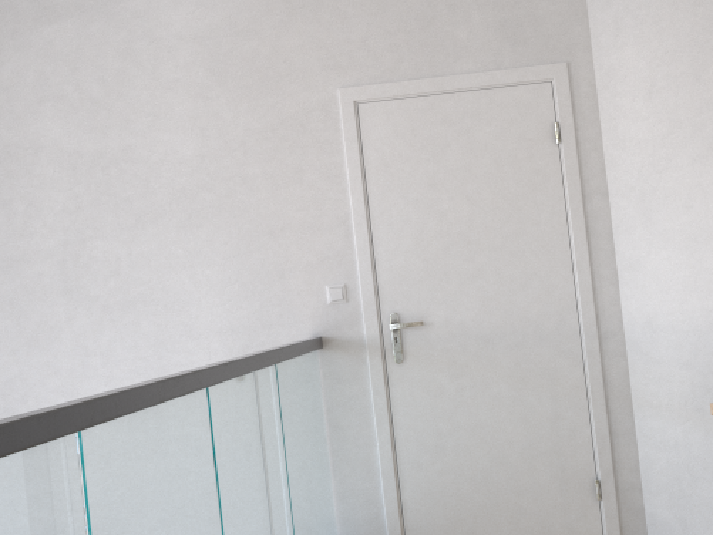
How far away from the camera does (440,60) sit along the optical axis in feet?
17.5

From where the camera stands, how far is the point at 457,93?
5311 millimetres

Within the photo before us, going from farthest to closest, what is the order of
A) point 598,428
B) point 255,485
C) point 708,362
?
1. point 598,428
2. point 708,362
3. point 255,485

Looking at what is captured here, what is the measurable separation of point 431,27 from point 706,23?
3.84ft

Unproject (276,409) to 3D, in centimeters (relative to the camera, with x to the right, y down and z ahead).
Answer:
(-26, 48, 429)

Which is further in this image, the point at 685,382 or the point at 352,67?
the point at 352,67

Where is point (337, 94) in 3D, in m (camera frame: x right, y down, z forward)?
(-0.08, -0.73, 5.37)

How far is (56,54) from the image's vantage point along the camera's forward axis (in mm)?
5511

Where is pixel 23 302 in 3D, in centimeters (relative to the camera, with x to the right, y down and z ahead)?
(-140, 15, 551)

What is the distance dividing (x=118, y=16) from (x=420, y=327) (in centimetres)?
184

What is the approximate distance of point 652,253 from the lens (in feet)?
16.7

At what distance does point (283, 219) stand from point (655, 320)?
1612mm

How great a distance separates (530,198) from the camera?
527cm

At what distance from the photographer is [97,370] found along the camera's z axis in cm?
547

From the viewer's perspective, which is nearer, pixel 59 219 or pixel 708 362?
pixel 708 362

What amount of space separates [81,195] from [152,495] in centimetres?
293

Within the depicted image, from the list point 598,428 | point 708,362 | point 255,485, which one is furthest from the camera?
point 598,428

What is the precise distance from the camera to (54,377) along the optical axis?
549 centimetres

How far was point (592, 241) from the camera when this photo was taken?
5242 millimetres

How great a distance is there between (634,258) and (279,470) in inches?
72.0

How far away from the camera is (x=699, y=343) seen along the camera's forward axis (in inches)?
194

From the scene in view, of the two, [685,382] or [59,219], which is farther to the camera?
[59,219]

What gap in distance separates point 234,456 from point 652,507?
228 centimetres
